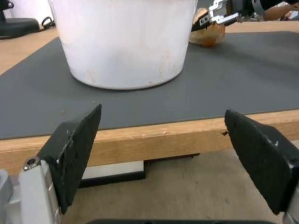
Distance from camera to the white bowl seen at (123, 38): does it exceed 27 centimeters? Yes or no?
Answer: no
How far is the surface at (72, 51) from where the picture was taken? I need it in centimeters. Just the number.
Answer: 21.0
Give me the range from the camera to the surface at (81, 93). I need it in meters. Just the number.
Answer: 0.217
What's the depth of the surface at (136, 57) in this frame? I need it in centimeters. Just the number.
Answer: 19.3
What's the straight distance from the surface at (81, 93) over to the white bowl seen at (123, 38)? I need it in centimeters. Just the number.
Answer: 8.4
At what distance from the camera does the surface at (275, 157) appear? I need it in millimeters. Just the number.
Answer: 80
